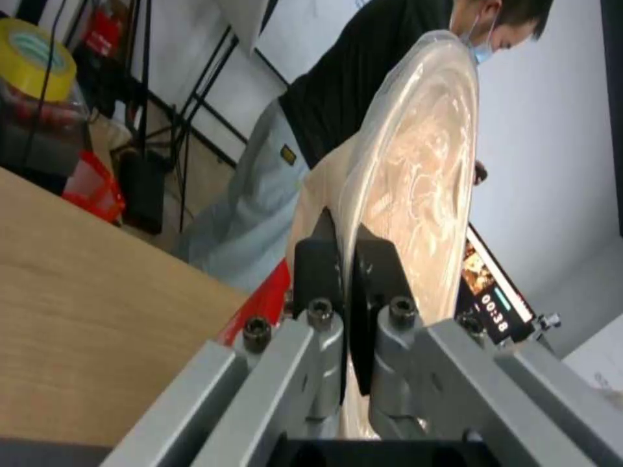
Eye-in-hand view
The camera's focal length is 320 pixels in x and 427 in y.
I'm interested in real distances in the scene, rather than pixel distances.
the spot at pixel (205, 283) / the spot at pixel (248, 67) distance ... 2151 millimeters
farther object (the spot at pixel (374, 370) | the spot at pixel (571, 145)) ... the spot at pixel (571, 145)
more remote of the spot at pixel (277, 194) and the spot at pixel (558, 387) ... the spot at pixel (277, 194)
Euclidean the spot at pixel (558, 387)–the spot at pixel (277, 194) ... 1005 millimeters
